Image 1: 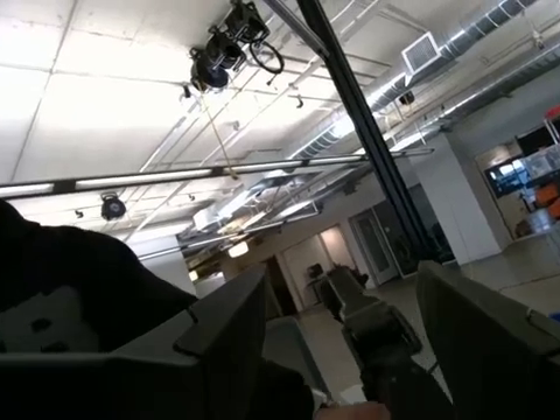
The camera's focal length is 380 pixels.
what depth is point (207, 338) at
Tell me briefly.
It's about 0.2 ft away.
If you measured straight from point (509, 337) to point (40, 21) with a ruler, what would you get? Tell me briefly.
~8.9 ft
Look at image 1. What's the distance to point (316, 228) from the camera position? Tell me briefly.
I'd estimate 17.3 ft.
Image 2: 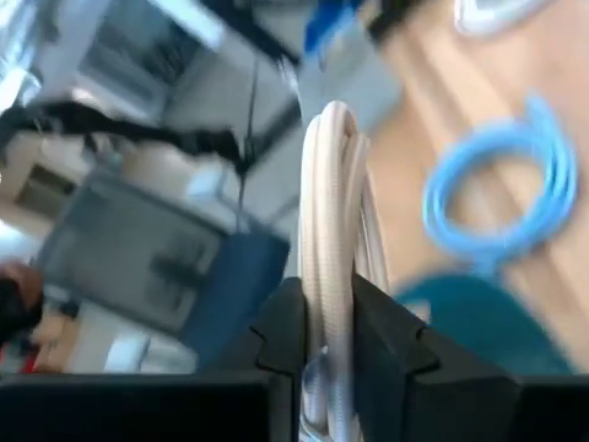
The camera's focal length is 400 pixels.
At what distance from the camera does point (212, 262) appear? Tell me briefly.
It's 5.3 ft away.
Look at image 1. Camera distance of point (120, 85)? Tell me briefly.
I'd estimate 9.4 ft.
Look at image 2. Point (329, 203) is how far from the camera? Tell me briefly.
Depth: 0.3 ft.
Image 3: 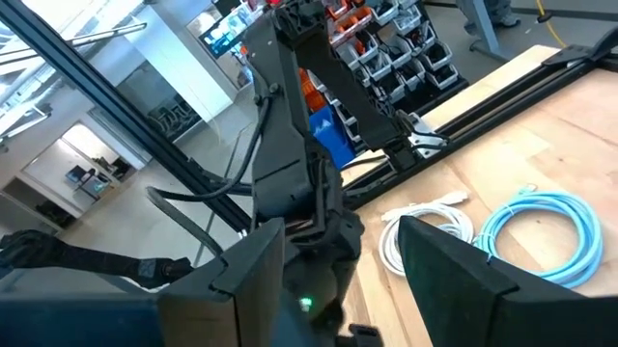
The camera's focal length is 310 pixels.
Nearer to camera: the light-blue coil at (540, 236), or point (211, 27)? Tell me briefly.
Pretty sure it's the light-blue coil at (540, 236).
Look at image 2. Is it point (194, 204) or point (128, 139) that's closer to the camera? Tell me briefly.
Point (128, 139), I think.
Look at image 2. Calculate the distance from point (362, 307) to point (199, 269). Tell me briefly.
roughly 5.2 ft
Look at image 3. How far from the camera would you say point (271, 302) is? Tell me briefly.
Roughly 0.3 ft from the viewpoint.
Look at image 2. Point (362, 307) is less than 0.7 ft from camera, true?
Yes
